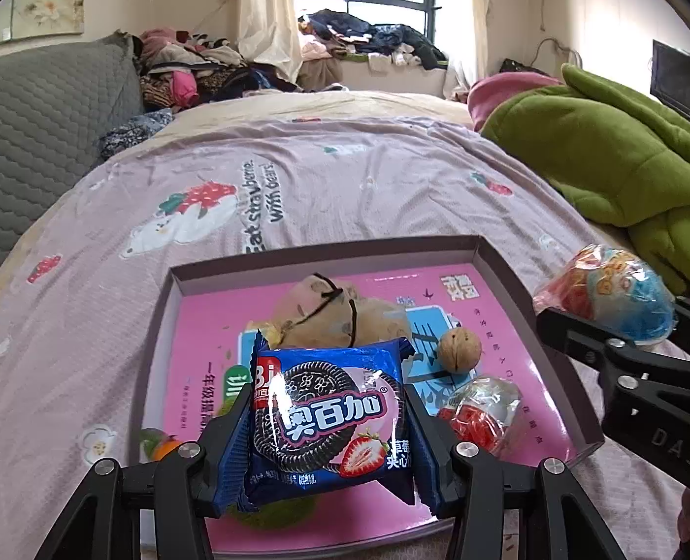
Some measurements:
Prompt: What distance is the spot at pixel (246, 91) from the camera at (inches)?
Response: It's roughly 54.4 in from the lens.

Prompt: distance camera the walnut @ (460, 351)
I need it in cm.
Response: The camera is 19.0 cm from the walnut @ (460, 351).

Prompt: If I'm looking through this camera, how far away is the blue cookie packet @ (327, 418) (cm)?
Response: Somewhere near 9.2 cm.

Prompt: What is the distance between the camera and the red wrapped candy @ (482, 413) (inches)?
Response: The camera is 5.2 in from the red wrapped candy @ (482, 413).

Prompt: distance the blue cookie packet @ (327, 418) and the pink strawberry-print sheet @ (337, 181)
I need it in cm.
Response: Somewhere around 36.9 cm.

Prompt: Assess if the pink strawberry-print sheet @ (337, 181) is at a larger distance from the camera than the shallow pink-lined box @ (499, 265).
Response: Yes.

